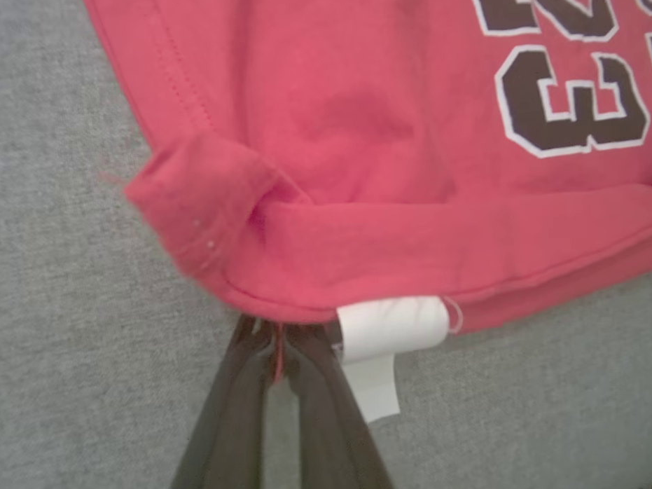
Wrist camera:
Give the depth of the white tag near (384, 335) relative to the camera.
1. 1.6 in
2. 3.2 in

2

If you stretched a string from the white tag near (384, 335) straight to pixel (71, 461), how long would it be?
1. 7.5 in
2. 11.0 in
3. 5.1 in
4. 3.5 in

4

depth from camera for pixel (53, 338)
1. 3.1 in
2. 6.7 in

1

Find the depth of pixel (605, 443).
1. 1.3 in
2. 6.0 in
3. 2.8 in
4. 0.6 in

2

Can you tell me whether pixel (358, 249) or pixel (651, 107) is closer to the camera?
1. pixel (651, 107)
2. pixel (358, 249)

2

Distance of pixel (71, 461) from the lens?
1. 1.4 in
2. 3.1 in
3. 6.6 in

2

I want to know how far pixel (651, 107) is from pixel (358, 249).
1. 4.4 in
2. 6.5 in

2

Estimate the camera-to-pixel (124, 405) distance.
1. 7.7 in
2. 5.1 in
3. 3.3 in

3

